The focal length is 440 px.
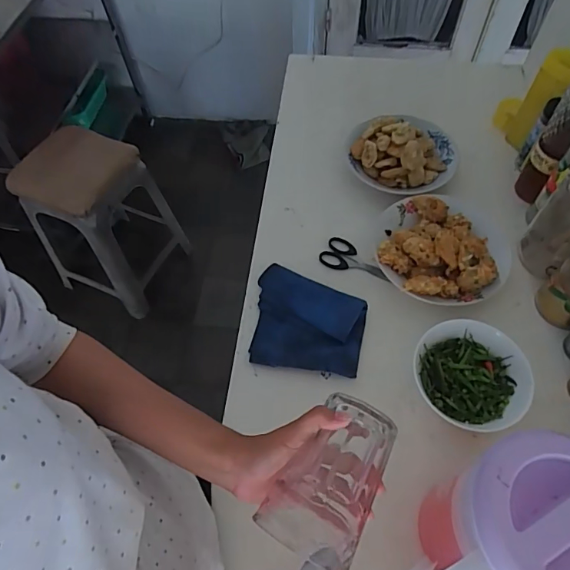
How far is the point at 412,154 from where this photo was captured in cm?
72.0

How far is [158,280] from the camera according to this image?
1.579 meters

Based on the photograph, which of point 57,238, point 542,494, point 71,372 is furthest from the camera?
point 57,238

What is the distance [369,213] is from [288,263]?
0.527 ft

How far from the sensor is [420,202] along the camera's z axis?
0.703 m

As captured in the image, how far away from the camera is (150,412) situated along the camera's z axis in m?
0.379

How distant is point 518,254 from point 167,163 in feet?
5.197

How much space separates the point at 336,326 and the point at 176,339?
895 millimetres

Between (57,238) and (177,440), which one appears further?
(57,238)

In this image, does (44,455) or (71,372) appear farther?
(71,372)

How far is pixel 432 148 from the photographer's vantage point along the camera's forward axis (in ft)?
2.587

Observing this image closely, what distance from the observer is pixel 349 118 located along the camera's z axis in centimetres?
113.4

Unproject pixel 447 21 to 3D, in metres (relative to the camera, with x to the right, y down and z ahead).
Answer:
(0.605, -0.980, 1.639)

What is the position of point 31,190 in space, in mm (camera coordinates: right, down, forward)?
(-700, -262, 1217)

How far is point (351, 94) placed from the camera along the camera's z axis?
108.1cm

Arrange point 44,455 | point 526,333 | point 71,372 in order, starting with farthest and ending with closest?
point 526,333 → point 71,372 → point 44,455

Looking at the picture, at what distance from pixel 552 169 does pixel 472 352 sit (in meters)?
0.320

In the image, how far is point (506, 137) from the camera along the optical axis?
2.756ft

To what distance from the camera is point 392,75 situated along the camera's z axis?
1.025 metres

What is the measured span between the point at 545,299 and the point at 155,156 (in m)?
1.701

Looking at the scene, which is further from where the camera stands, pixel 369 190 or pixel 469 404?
pixel 369 190

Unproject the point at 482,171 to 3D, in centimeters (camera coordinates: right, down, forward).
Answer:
(39.3, -22.6, 87.8)

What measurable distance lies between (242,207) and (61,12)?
0.930 meters
